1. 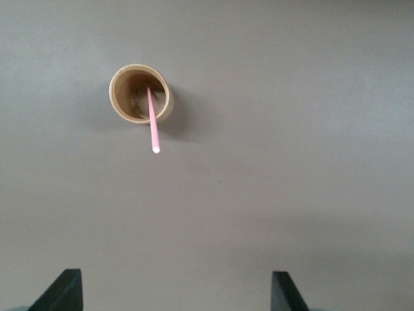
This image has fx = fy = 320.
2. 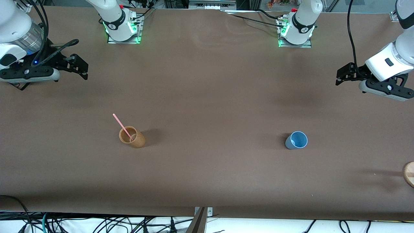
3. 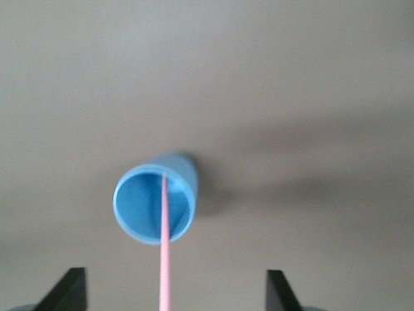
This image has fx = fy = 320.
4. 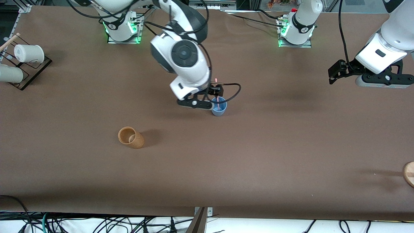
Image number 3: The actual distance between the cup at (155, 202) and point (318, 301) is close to 25.6 centimetres.
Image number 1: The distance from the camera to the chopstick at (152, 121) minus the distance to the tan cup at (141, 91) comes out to -12.3 centimetres.
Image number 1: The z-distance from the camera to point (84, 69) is 55.1 centimetres.
